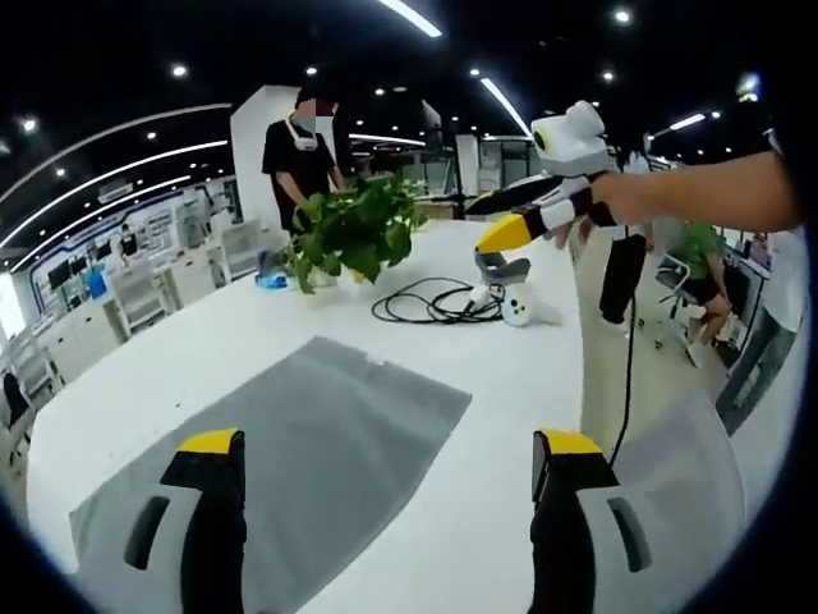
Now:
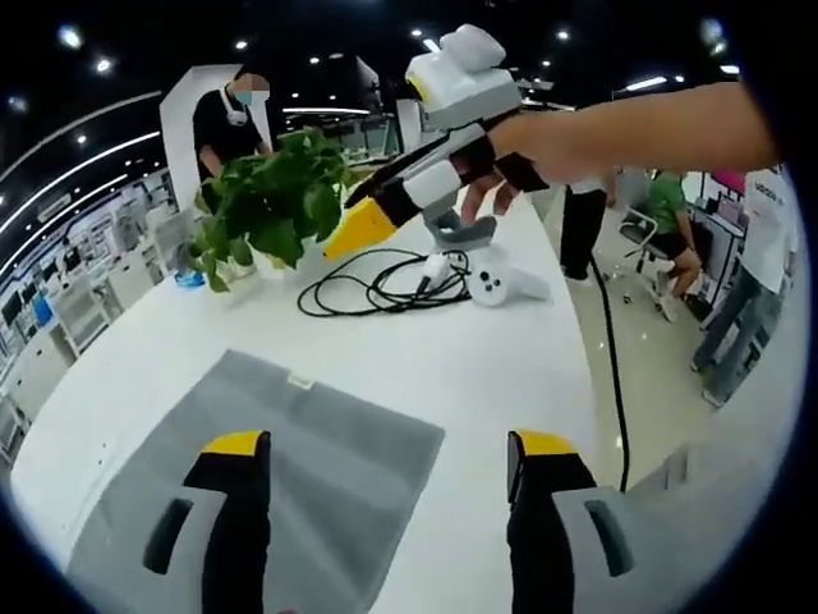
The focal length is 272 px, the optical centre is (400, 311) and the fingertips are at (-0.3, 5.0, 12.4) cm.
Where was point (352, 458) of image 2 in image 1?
[408, 407]
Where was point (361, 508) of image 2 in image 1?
[409, 437]
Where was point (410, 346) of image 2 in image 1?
[457, 347]
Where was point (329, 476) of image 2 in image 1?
[391, 416]
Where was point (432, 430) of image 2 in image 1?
[464, 394]
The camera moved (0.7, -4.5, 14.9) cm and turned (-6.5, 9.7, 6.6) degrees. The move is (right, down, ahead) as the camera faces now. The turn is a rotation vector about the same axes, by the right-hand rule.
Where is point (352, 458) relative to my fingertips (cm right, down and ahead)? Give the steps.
Match in image 1: (408, 407)
Lens distortion: too large to triangulate
Estimated depth ≈ 22.7 cm
Right of the camera ≈ -4.5 cm
Down from the camera ≈ 13.8 cm
From the fingertips = (right, down, depth) − fingertips = (-4.5, 13.8, 22.7) − (-0.3, 5.0, 12.4) = (-4.2, 8.8, 10.3) cm
Is that point where the fingertips would close? no
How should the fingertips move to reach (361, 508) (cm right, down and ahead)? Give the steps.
Match in image 1: (409, 437)
Lens distortion: too large to triangulate
Estimated depth ≈ 18.5 cm
Right of the camera ≈ -3.3 cm
Down from the camera ≈ 16.7 cm
From the fingertips = (right, down, depth) − fingertips = (-3.3, 16.7, 18.5) − (-0.3, 5.0, 12.4) = (-3.0, 11.7, 6.1) cm
Is that point where the fingertips would close? no
